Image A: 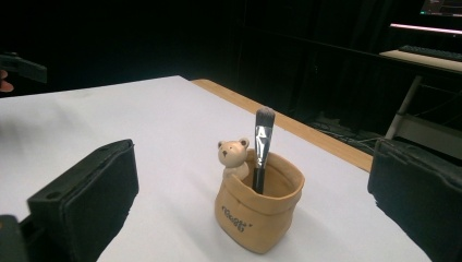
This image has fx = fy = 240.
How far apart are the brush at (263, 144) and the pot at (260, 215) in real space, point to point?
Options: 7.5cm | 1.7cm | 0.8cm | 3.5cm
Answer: 7.5cm
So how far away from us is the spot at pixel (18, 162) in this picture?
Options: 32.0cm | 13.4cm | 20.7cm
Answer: 32.0cm
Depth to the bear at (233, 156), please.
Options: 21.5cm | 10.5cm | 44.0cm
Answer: 21.5cm
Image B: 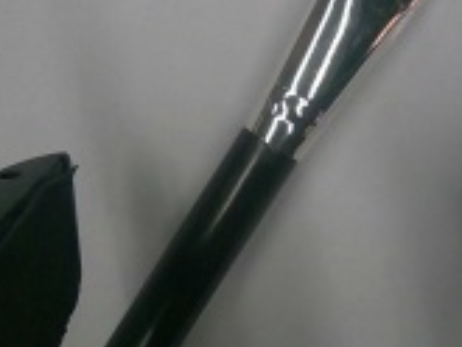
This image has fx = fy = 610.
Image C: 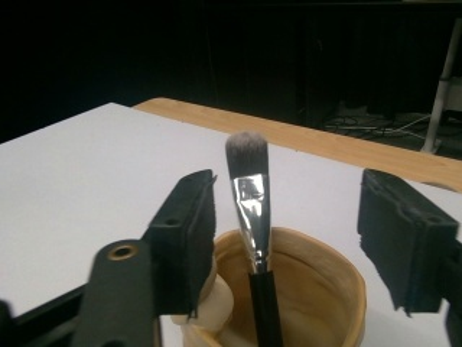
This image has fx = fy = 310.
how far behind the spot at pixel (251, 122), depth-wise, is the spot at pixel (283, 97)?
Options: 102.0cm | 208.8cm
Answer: 102.0cm
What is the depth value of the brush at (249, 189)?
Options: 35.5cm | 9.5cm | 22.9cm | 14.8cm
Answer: 14.8cm
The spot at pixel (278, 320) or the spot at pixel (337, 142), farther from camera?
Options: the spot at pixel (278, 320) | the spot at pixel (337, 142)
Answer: the spot at pixel (337, 142)
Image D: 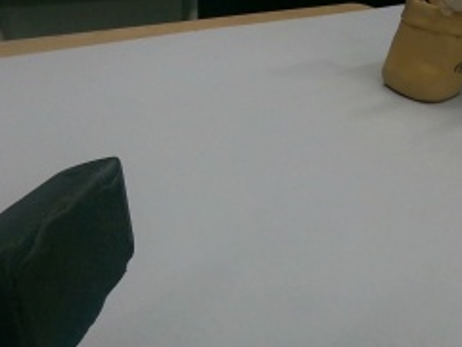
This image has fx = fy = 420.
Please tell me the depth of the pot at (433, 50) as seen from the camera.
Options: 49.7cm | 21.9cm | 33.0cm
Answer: 33.0cm
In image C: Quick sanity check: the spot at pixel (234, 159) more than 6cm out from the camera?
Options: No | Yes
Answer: Yes
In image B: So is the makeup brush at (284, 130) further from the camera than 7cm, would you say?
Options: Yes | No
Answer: Yes
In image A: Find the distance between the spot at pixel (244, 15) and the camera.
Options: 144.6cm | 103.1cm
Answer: 144.6cm
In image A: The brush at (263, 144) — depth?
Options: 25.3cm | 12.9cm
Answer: 25.3cm
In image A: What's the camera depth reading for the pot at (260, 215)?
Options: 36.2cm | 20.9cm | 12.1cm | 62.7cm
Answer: 20.9cm
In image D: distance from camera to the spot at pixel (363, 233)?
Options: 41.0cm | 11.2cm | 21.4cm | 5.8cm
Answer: 21.4cm
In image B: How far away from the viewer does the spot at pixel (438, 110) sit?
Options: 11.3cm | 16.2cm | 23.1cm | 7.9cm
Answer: 11.3cm
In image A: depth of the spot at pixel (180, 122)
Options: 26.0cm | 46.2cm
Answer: 46.2cm
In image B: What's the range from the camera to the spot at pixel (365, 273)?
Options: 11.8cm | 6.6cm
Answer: 11.8cm
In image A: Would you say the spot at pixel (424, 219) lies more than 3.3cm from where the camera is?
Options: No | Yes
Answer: Yes
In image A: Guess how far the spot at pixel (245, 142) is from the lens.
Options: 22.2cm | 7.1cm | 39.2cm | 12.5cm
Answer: 22.2cm
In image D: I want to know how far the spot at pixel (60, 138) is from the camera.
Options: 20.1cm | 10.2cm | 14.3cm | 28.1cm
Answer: 28.1cm
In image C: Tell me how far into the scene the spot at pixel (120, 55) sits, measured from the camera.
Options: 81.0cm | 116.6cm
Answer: 116.6cm
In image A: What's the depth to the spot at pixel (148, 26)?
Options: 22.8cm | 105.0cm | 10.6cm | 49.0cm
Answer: 105.0cm
